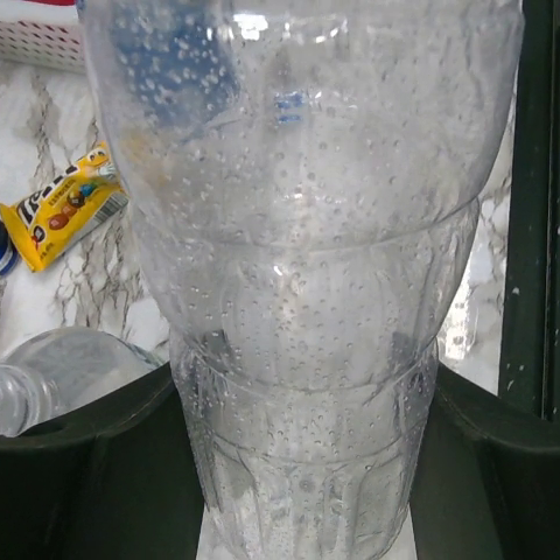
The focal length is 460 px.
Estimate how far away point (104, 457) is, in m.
0.07
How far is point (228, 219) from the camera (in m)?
0.06
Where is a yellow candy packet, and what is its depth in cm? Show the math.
Pixel: (51, 218)
Edges: (52, 182), (84, 236)
Size in the image = √((84 - 52)² + (236 - 182)²) = 63 px
Actual size ≈ 4.5 cm
Depth = focal length · actual size / size in the image = 460 · 4.5 / 63 = 32.9 cm
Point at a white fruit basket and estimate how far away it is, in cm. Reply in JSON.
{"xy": [43, 35], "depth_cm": 33.5}
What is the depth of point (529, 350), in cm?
33.2
